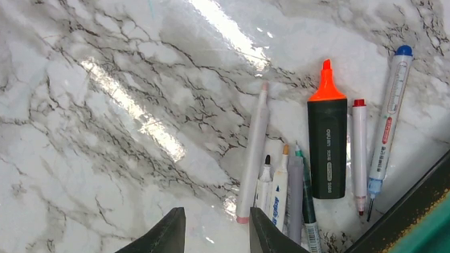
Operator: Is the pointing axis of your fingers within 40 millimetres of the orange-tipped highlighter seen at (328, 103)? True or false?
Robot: False.
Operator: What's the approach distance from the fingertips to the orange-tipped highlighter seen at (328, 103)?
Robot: 9.6 centimetres.
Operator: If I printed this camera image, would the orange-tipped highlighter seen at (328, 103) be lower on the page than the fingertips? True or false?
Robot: False.
